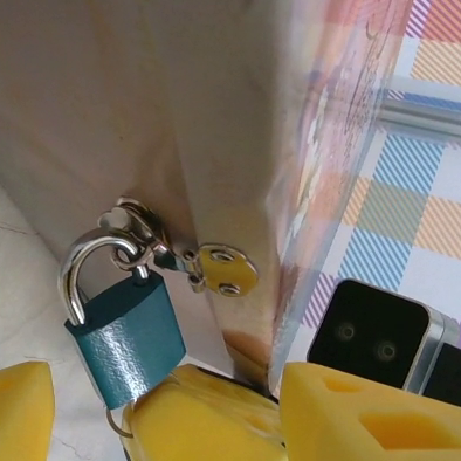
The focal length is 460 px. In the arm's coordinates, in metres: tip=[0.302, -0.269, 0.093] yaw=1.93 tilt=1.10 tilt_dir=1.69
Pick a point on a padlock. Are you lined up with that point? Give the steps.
Padlock: pixel (129, 337)
Going straight down, the gripper lands at: (91, 351)
Error right in the picture ≈ 0.006 m
Error up in the picture ≈ 0.000 m
Picture right, in the arm's axes = (cos(yaw), sin(yaw)) = (cos(1.93), sin(1.93)) = (-0.352, 0.936)
Picture up, in the arm's axes = (-sin(yaw), cos(yaw)) = (-0.936, -0.352)
Move = error right · picture right + error up · picture up = 0.006 · (-0.352, 0.936) + 0.000 · (-0.936, -0.352) = (-0.002, 0.006) m
Goal = tip + move = (0.302, -0.269) + (-0.002, 0.006) = (0.300, -0.263) m
Length of the move = √((-0.002)² + 0.006²) = 0.006 m
Lined up (within 0.02 m)? 0.006 < 0.02, so yes
